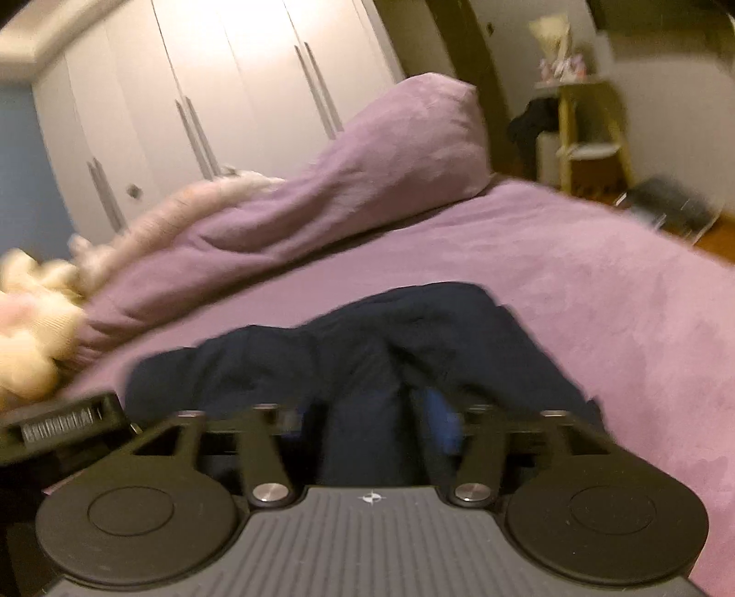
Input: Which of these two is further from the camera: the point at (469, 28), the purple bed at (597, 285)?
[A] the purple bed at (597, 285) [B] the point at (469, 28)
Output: [B] the point at (469, 28)
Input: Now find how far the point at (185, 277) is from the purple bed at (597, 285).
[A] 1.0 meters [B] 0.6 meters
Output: [B] 0.6 meters
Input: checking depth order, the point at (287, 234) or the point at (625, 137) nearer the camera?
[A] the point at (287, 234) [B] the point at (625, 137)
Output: [A] the point at (287, 234)
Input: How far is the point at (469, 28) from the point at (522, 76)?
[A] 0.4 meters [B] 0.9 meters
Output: [B] 0.9 meters
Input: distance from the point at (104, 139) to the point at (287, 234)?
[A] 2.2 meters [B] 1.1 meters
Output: [A] 2.2 meters
